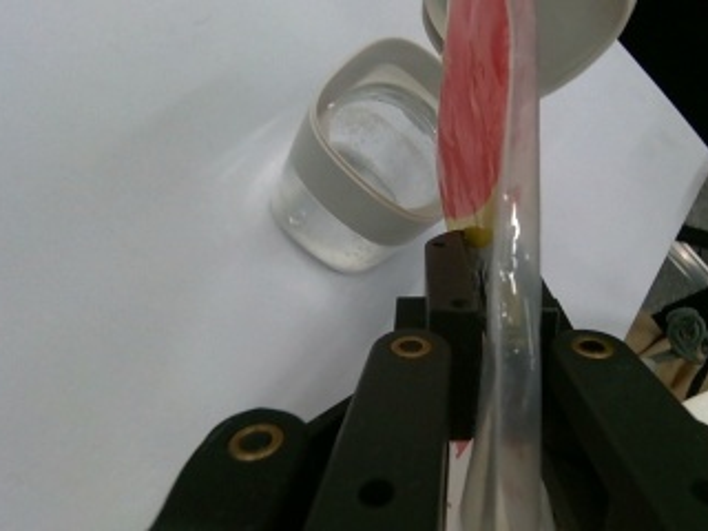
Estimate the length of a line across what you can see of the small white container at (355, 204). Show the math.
True size ≈ 12.0 cm
Opposite edges: (326, 261), (429, 53)
Size in the image = √((429 − 326)² + (261 − 53)²) = 232 px
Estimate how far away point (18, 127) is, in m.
0.228
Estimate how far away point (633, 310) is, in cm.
37.3
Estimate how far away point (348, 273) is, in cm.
28.0
